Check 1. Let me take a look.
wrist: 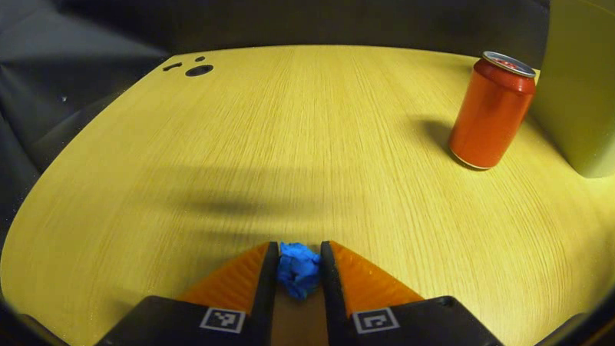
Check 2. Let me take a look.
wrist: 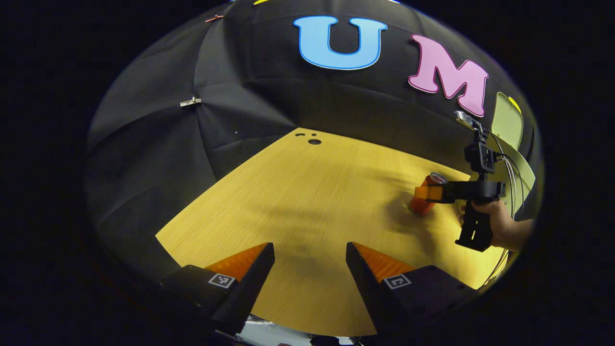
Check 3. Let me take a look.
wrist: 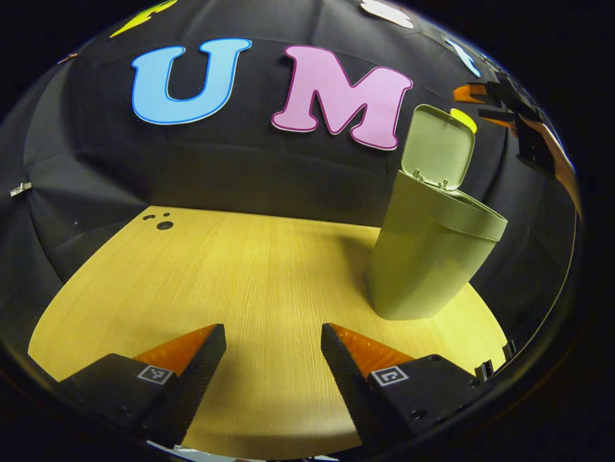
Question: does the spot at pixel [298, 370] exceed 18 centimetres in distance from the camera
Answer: Yep.

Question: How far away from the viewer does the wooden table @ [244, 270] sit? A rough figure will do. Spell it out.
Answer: Forty-three centimetres.

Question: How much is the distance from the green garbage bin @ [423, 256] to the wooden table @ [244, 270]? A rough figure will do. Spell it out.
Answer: Thirty-six centimetres.

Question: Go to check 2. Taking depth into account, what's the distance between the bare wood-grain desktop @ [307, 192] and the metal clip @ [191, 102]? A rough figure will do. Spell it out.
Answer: Sixty-three centimetres.

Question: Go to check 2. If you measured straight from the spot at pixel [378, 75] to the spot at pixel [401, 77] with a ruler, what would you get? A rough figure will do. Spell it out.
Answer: Eight centimetres.

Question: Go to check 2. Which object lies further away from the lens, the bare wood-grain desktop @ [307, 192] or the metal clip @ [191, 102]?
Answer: The metal clip.

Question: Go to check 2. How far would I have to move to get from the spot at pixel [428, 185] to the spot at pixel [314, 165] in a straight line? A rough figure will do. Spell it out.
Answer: Thirty-three centimetres.

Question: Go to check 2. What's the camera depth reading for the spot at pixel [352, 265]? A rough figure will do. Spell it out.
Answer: Twelve centimetres.

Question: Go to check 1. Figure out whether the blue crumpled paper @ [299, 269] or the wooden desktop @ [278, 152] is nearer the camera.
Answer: The blue crumpled paper.

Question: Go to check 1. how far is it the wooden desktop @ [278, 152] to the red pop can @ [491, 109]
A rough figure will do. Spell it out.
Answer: Twenty centimetres.

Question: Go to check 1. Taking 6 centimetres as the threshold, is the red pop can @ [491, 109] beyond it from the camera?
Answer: Yep.

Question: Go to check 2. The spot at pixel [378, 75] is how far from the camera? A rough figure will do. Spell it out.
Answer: Thirty-seven centimetres.

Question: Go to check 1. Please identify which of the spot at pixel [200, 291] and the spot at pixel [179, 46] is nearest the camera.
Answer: The spot at pixel [200, 291].

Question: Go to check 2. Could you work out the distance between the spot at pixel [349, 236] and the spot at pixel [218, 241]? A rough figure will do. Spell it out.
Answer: Twenty-five centimetres.

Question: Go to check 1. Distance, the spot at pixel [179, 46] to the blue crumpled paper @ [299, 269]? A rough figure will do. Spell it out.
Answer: Fifty-six centimetres.

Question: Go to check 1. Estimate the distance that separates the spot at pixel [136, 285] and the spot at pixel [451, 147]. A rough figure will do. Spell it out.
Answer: Thirty centimetres.

